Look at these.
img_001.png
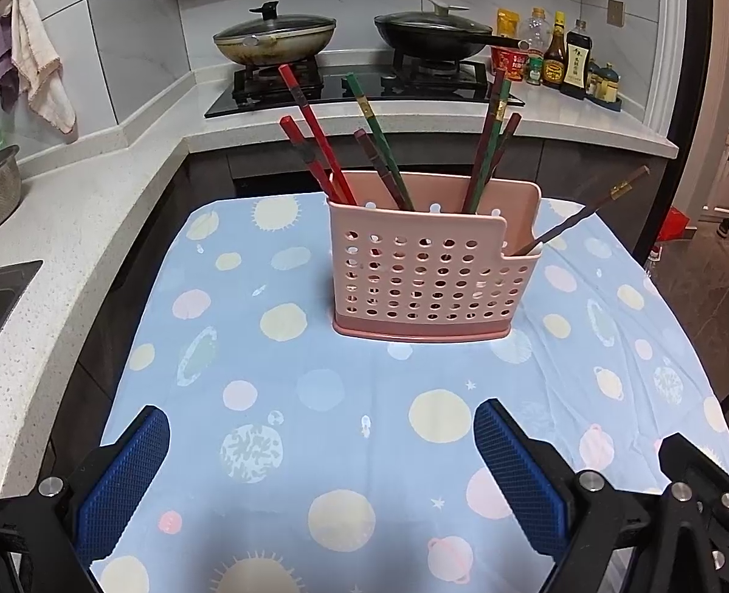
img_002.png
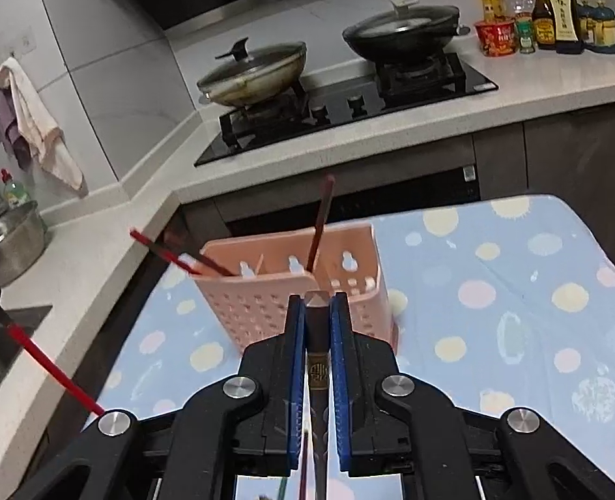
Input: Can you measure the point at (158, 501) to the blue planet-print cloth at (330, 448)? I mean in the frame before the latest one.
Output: 149mm
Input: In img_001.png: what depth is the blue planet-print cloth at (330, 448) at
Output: 283mm
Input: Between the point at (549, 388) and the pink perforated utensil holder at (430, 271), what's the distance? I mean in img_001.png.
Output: 167mm
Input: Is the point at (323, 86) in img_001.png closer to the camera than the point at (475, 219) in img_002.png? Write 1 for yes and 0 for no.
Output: 0
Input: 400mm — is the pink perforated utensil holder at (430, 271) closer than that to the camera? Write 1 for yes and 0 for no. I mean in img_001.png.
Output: 1
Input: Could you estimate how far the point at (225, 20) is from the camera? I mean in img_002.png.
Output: 1182mm
